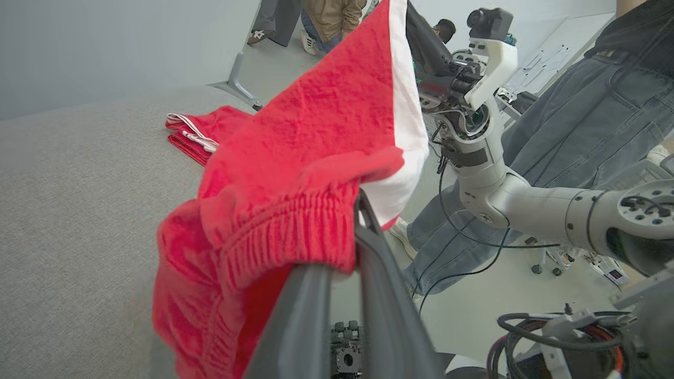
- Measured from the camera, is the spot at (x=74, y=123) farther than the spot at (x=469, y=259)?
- No
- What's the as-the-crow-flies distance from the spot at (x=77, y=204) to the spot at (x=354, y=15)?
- 2681 mm
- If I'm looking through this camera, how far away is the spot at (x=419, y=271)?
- 900 mm
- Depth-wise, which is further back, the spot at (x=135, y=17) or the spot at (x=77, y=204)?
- The spot at (x=135, y=17)
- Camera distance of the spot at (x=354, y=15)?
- 2397 mm
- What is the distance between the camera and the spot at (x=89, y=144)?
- 382 mm
